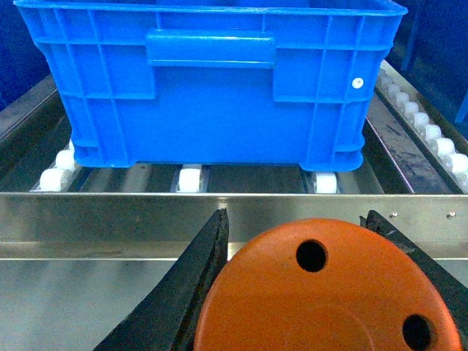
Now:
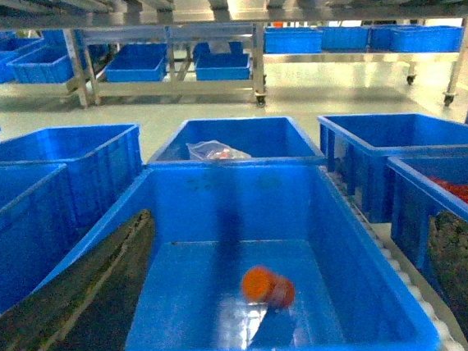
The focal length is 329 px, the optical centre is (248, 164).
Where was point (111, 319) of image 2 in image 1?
on the gripper
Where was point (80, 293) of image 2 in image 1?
on the gripper
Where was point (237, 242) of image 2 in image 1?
hidden
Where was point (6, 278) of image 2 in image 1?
[19, 41]
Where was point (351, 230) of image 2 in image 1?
out of view
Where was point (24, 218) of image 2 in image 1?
out of view
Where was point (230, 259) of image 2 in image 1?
hidden
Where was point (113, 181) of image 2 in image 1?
hidden
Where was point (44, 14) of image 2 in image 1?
out of view
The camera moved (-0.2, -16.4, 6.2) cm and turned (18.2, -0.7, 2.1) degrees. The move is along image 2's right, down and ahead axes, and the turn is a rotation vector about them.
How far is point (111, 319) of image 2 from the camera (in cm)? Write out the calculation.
Match in image 1: it moves with the camera, so can't triangulate
Depth ≈ 7.5 cm
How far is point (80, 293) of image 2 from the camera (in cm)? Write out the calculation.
Match in image 1: it moves with the camera, so can't triangulate
Depth ≈ 6.7 cm
